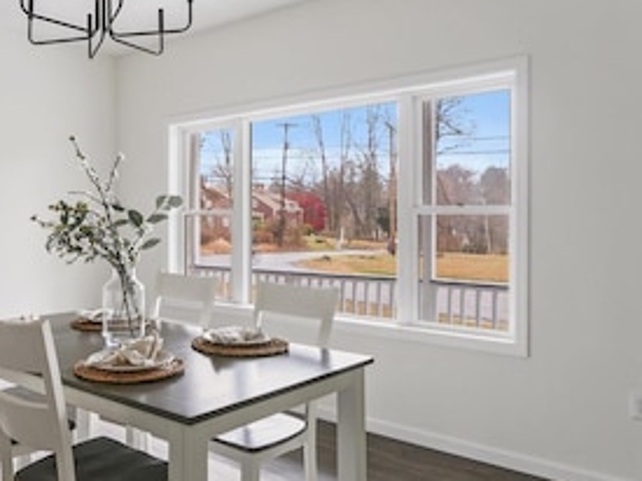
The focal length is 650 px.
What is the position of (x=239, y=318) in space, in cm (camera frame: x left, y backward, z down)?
(60, -449, 55)

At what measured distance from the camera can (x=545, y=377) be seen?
3.45 metres

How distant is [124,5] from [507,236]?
2.65 meters

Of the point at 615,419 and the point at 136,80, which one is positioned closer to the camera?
the point at 615,419

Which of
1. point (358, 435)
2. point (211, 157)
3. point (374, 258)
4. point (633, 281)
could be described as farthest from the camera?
point (211, 157)

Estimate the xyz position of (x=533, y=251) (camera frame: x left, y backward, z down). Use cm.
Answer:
(-101, -348, 5)

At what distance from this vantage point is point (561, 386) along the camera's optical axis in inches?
134

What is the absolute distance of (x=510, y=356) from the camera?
139 inches

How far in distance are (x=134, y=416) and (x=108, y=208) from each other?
70cm

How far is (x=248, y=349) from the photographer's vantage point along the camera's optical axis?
7.84 ft

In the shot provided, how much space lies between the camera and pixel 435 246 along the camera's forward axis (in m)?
3.89

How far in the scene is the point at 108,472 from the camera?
1.92m

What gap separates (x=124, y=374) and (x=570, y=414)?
232 centimetres

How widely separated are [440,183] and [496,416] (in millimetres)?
1290

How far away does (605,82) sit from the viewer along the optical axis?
10.8 feet

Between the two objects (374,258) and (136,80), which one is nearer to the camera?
(374,258)

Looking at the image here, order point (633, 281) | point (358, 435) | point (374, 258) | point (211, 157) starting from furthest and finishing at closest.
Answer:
point (211, 157) → point (374, 258) → point (633, 281) → point (358, 435)

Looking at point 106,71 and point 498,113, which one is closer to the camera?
point 498,113

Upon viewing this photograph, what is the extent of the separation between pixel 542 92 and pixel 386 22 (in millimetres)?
976

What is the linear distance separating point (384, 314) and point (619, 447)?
1.36m

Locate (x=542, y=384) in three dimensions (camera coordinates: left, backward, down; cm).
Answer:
(-104, -345, 70)

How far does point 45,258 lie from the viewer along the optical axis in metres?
4.60

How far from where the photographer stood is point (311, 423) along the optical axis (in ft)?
8.39
